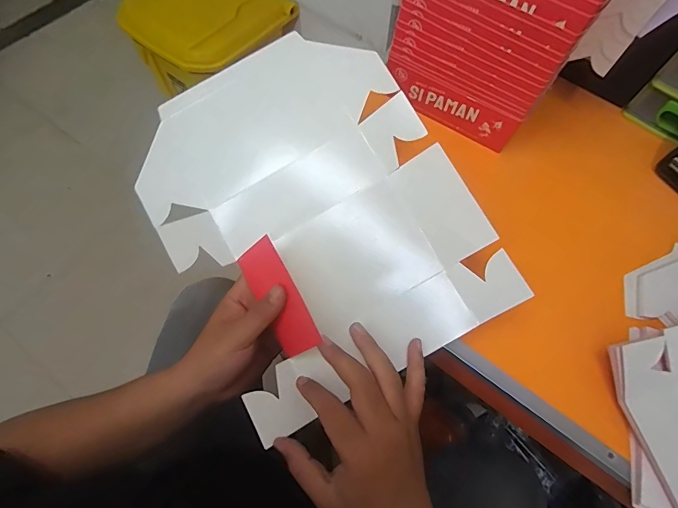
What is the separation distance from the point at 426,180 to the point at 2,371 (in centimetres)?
169.5

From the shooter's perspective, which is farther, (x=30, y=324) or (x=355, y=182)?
(x=30, y=324)

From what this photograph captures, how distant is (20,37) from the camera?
1940mm

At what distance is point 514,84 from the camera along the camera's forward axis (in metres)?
0.427

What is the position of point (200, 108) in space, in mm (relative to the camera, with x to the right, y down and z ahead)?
(-145, -154, 418)

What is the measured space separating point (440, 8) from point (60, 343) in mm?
1675

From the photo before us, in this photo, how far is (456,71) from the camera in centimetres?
45.4

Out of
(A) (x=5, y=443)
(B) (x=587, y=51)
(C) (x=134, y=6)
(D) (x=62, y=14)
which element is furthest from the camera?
(D) (x=62, y=14)

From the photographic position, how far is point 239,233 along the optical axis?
0.401m

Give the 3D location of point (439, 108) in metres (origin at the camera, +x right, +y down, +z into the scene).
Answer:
(0.127, -0.184, 0.501)

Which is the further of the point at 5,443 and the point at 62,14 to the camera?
the point at 62,14

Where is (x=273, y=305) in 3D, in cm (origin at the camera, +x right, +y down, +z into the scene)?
(-5.9, 4.6, 35.5)

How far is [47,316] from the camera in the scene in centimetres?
142.8

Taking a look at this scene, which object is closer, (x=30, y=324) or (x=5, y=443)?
(x=5, y=443)

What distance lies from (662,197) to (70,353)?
5.907ft

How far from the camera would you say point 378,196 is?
392 mm

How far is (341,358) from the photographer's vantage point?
345 mm

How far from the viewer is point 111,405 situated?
37.7cm

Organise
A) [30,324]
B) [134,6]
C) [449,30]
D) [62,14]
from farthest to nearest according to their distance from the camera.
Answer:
[62,14]
[30,324]
[134,6]
[449,30]

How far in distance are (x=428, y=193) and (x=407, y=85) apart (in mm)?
198

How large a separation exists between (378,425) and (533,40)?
38.5 cm

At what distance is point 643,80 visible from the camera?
0.515m
